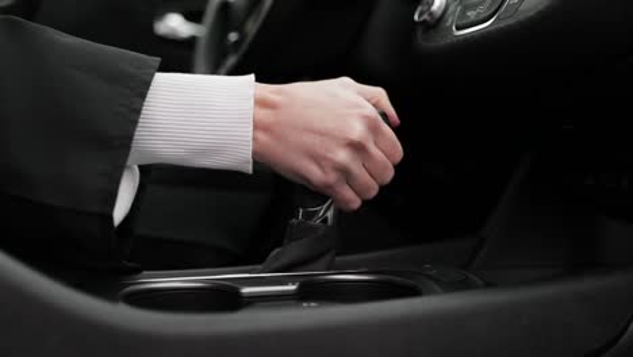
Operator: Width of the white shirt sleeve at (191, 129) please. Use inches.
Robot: My estimate is 3.1 in.
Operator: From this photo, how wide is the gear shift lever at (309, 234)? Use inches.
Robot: About 1.7 in across.
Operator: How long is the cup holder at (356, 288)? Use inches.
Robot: Estimated 3.6 in.
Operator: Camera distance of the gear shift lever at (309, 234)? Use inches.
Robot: Looks like 37.4 in.
